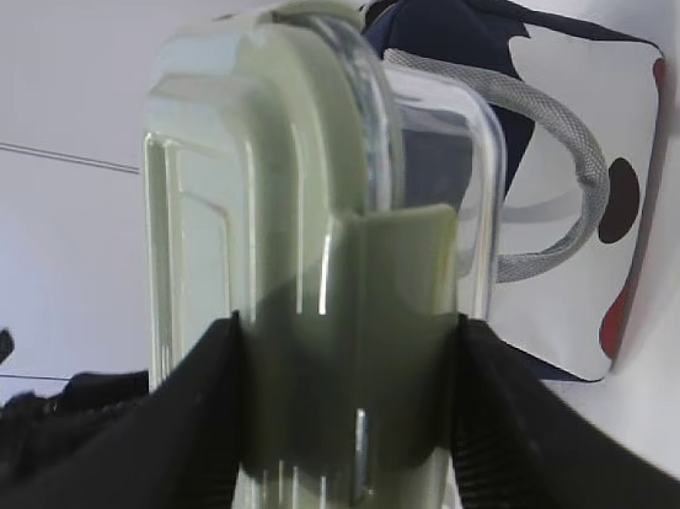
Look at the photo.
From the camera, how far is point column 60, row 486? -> approximately 2.7 in
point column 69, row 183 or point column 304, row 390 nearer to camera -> point column 304, row 390
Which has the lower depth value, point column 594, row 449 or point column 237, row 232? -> point column 594, row 449
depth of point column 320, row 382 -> approximately 3.8 in
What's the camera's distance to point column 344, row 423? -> approximately 3.8 in
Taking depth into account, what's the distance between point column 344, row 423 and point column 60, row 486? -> approximately 1.7 in
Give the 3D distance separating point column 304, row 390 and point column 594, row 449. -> approximately 1.7 in
